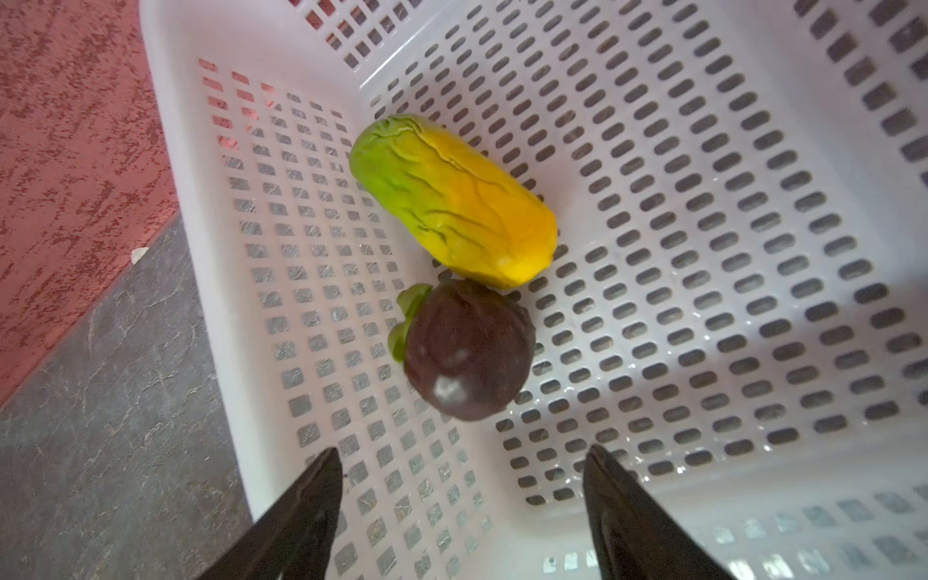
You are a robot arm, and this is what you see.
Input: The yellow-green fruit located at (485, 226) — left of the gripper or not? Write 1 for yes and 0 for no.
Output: 0
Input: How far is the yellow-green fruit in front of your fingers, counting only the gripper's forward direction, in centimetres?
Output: Around 7.8 cm forward.
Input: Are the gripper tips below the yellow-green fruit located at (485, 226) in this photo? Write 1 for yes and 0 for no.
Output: 1.
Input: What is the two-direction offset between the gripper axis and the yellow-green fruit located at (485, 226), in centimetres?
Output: Go 1.4 cm right and 4.3 cm up.
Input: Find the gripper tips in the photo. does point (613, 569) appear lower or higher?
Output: Point (613, 569) is lower in the photo.
